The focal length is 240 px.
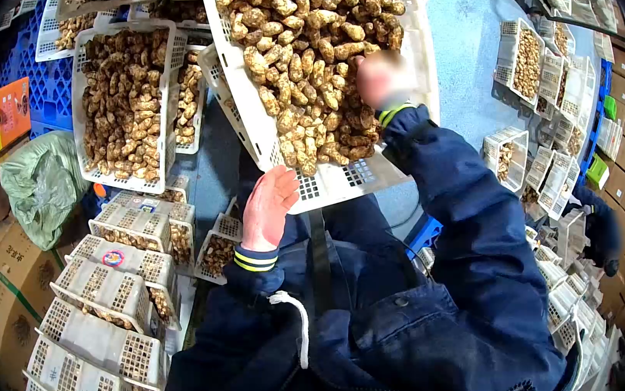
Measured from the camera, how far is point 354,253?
467 millimetres

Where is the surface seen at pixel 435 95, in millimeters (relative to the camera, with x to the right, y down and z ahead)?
(234, -190, 379)

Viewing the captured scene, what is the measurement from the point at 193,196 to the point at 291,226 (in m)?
0.762

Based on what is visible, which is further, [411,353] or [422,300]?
[422,300]

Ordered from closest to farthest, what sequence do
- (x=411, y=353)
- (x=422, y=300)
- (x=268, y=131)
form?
(x=411, y=353) < (x=422, y=300) < (x=268, y=131)

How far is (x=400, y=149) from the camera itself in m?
0.368

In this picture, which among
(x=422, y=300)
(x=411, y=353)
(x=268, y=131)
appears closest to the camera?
(x=411, y=353)

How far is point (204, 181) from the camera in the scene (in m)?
1.090

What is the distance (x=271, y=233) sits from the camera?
1.226ft

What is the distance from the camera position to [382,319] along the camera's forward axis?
20.6cm

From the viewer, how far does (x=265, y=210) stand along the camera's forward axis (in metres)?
0.359

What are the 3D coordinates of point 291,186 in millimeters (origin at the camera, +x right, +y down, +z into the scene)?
(-36, -15, 410)

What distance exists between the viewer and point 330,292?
1.261 feet

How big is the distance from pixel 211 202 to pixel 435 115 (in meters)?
1.090

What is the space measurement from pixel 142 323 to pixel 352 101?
31.55 inches

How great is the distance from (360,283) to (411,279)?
0.098 meters

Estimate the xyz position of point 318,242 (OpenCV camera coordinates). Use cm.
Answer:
(1.2, 9.5, 47.4)

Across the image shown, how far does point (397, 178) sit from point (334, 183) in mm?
136

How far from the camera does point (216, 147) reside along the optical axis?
102.4 centimetres

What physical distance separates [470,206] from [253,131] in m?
0.363

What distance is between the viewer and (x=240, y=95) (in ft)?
1.200
